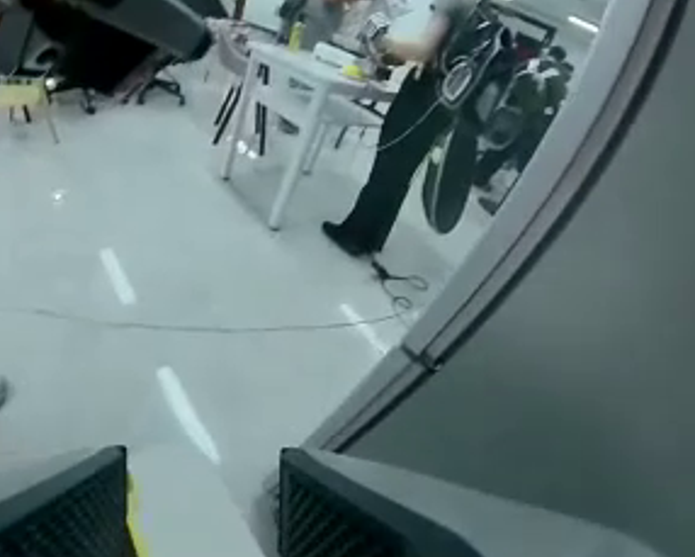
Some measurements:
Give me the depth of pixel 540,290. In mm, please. 392
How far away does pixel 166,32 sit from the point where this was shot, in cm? 17.0
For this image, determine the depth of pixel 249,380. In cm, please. 114.8
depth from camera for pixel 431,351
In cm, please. 49.3
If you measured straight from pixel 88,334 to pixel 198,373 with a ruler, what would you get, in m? 0.383
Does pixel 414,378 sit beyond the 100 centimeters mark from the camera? No
